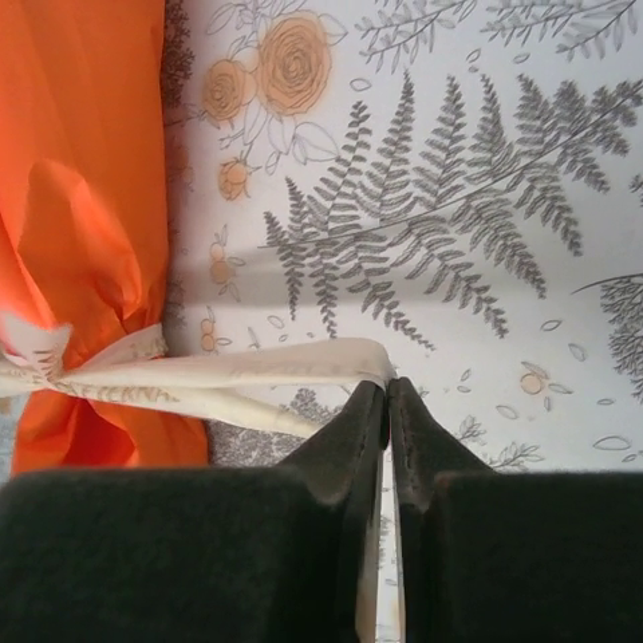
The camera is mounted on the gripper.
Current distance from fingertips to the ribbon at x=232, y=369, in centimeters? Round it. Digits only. 5
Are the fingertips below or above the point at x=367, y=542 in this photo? above
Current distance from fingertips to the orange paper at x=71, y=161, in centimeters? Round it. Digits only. 17
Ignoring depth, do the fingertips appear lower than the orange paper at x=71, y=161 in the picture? yes
